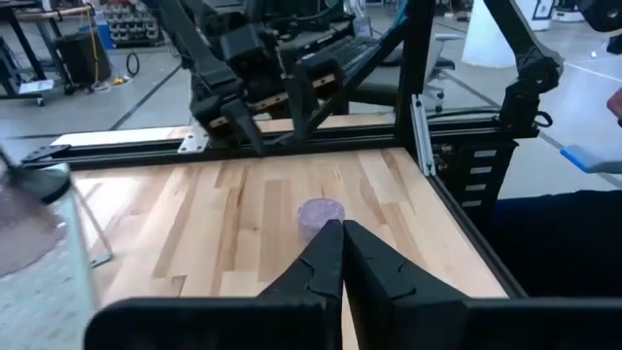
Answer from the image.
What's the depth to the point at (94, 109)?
321.9 cm

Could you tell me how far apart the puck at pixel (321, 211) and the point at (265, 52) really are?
20.6 cm

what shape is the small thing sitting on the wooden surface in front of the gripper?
round and flat-topped, like a short cylinder

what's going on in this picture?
a black gripper points toward a wooden tabletop with a small purplish object on it, with black robot arms and a workshop-like room in the background.

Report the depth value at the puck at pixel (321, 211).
40.8 cm

